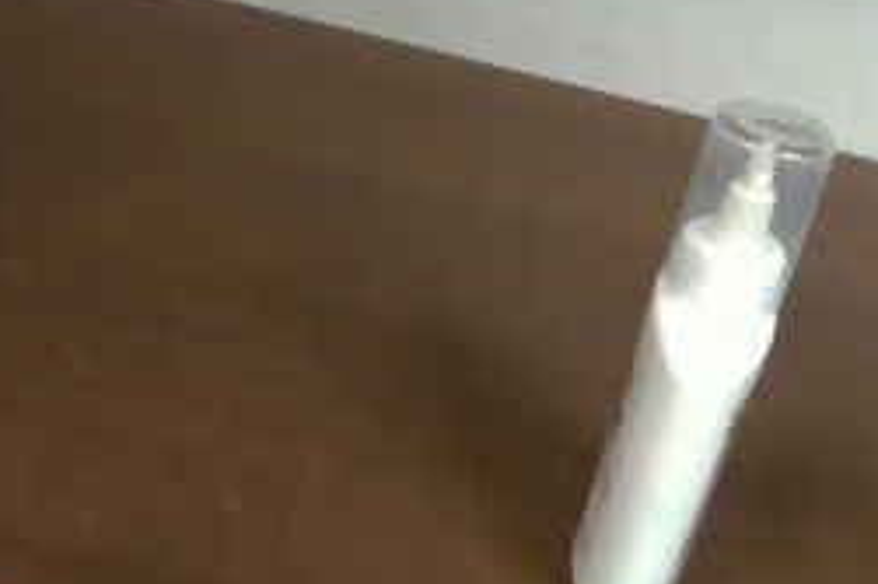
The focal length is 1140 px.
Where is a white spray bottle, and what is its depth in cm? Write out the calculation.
Location: (767, 152)
Edge pixels: (638, 346), (751, 385)
Size in pixels = √((751 - 638)² + (385 - 346)²) = 120 px
Physical size ≈ 2.8 cm
Distance from the camera = focal length · physical size / size in pixels = 1140 · 2.8 / 120 = 26.6 cm
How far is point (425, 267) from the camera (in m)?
0.445
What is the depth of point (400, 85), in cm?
58.4
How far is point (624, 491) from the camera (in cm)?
28.8
